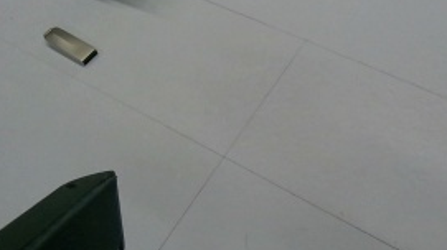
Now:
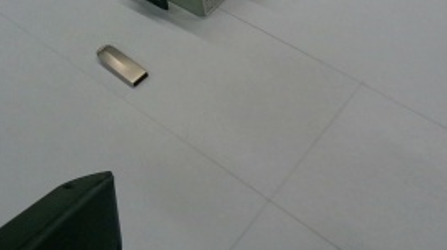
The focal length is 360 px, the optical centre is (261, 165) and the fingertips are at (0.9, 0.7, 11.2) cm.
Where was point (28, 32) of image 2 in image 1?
out of view
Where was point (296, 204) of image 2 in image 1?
[249, 158]
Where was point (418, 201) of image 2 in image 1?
[365, 143]
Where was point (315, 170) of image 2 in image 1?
[266, 124]
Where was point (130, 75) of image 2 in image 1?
[79, 54]
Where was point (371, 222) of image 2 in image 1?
[322, 167]
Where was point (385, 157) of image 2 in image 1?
[331, 105]
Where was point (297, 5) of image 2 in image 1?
out of view
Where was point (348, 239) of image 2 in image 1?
[301, 184]
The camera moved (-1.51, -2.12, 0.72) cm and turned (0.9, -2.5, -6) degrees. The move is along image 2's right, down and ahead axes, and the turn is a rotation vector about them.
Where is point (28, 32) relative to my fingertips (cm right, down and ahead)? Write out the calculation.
Same point in image 1: out of view, so can't triangulate
Depth by eye ≈ 24.3 cm
Right of the camera ≈ -15.9 cm
Down from the camera ≈ -9.2 cm
From the fingertips = (right, down, depth) - fingertips = (-15.9, -9.2, 24.3) - (0.9, 0.7, 11.2) = (-16.8, -9.9, 13.1) cm
Would closing now pinch that exact spot? no
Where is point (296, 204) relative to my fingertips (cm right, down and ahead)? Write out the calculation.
Same point in image 1: (249, 158)
Lens distortion: small
With the camera's turn undone = (249, 158) rotated by (-0.9, 2.5, 6) degrees = (265, 163)
Shift in y = 163 - 204 = -41 px
Pixels from centre = 163 - 165 = -2 px
Depth = (focal length · move down - pixels from centre · move ahead) / shift = (360 · (-2.12) - (-2) · 0.72) / (-41) = (-763.2 - (-1.44)) / (-41) = -761.76 / (-41) = 18.6 cm
Right of the camera = (x - centre x) · depth / focal length = (296 - 261) · 18.6 / 360 = 1.8 cm
Down from the camera = (y - centre y) · depth / focal length = (204 - 165) · 18.6 / 360 = 2.0 cm
From the fingertips = (right, down, depth) - fingertips = (1.8, 2.0, 18.6) - (0.9, 0.7, 11.2) = (0.9, 1.3, 7.4) cm
Would closing now pinch that exact spot? no
